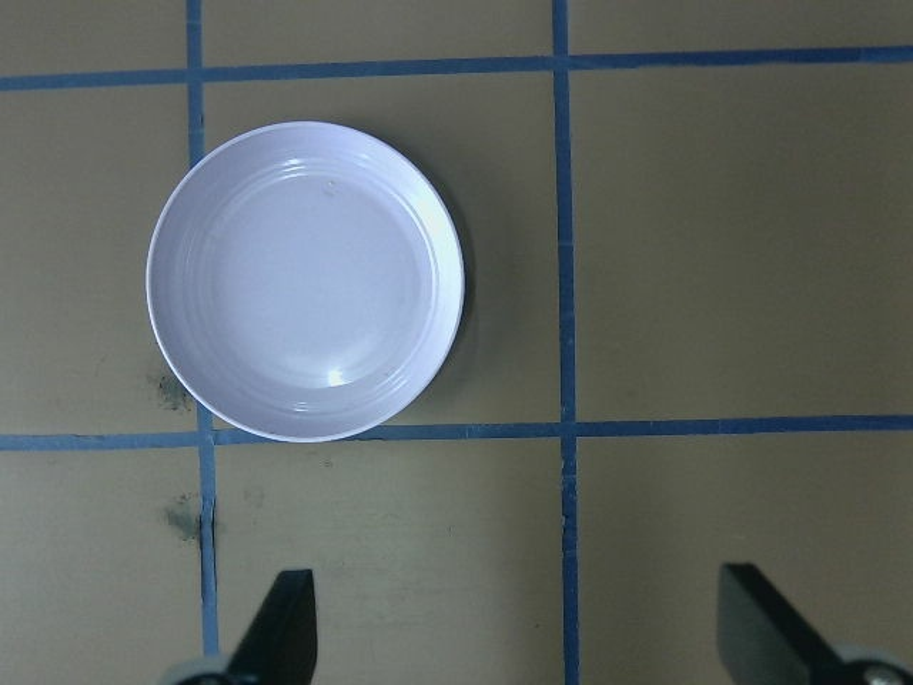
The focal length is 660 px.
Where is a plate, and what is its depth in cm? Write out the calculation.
Location: (305, 263)
Edge pixels: (192, 169), (417, 394)
Span in pixels = sqrt((417 - 192)^2 + (394 - 169)^2) = 318 px
True span ≈ 19.7 cm
Distance from the camera = focal length * true span / span in pixels = 660 * 19.7 / 318 = 40.9 cm
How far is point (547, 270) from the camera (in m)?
0.43
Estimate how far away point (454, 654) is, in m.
0.43
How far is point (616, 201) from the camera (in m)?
0.43
